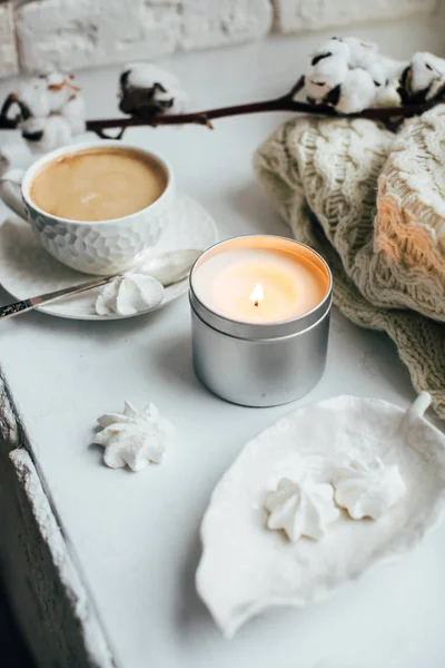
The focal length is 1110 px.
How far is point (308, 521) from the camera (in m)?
0.552
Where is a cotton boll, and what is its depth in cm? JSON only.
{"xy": [150, 90], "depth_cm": 74.7}
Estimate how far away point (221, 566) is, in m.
0.533
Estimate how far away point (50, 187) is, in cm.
69.2
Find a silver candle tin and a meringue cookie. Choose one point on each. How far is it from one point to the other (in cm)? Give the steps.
Silver candle tin: at (256, 344), depth ≈ 59.5 cm
Meringue cookie: at (134, 436), depth ≈ 59.6 cm
Difference across the image ≈ 8.3 cm
Depth difference = 59.6 − 59.5 = 0.1 cm
Straight-line distance = √(difference across the image² + depth difference²) = √(8.3² + 0.1²) = 8.3 cm
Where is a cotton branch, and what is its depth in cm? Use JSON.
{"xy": [264, 107], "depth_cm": 77.1}
